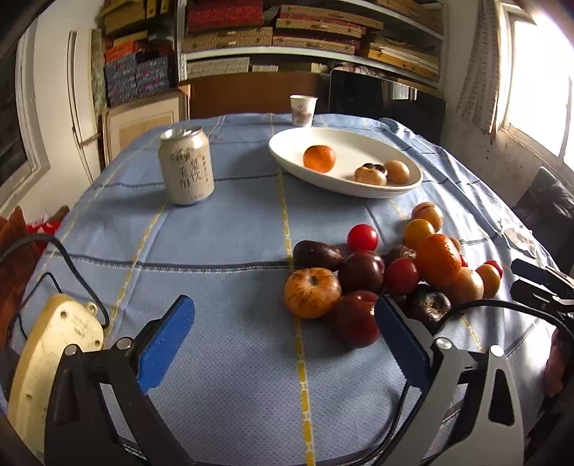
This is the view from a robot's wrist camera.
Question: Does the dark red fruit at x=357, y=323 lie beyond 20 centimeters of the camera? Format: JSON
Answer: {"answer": false}

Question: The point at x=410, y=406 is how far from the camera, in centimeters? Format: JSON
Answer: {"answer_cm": 9.2}

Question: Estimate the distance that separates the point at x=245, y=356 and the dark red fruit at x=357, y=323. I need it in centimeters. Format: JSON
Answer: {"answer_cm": 7.7}

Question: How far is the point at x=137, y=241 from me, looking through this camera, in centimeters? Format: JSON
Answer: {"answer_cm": 20.8}

